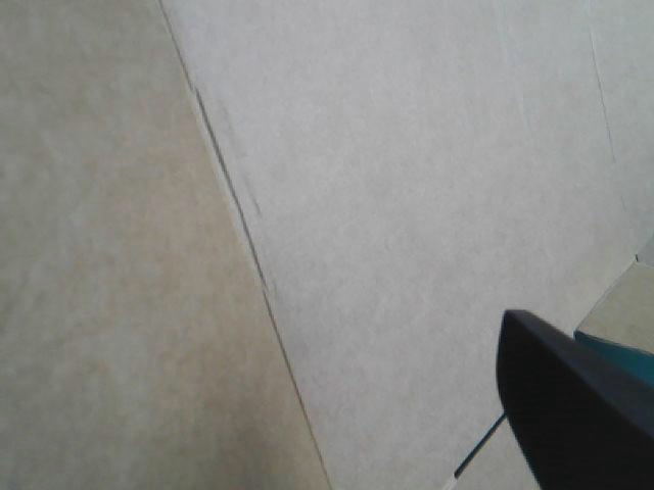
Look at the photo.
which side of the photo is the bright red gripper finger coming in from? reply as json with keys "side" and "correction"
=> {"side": "lower right", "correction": "the gripper finger is black, not bright red"}
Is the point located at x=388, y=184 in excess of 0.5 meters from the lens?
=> Nope.
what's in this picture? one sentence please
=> a close-up of plain, creased cardboard surfaces, with a dark gripper finger and a bit of something teal at the lower right.
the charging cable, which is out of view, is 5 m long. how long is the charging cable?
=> the charging cable is 5 m long.
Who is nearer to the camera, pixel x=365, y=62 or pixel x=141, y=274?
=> Pixel x=141, y=274.
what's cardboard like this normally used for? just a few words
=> packing and shipping things
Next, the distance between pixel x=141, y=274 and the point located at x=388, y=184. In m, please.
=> 0.105 meters.
